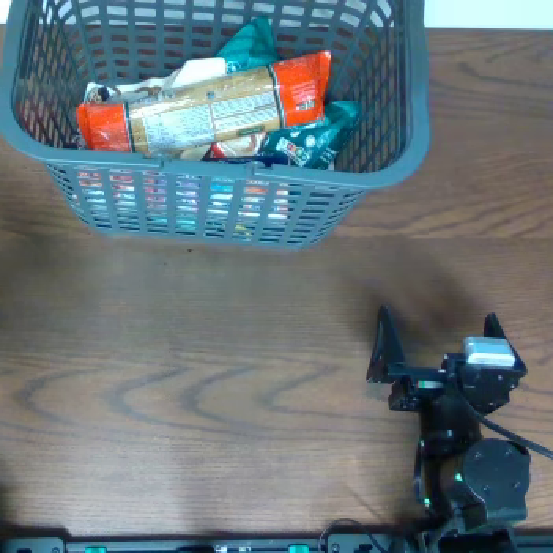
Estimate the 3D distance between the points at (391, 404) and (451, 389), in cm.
6.6
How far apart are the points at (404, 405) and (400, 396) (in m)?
0.032
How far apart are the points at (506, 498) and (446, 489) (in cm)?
6.0
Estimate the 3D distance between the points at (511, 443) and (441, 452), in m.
0.086
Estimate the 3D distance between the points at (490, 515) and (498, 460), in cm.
4.6
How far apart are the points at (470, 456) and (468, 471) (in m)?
0.013
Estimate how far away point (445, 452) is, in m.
0.683
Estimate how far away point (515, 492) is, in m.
0.591
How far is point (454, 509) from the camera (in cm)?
64.9
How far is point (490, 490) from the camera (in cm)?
59.1
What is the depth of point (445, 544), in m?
0.656
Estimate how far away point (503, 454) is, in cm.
60.4
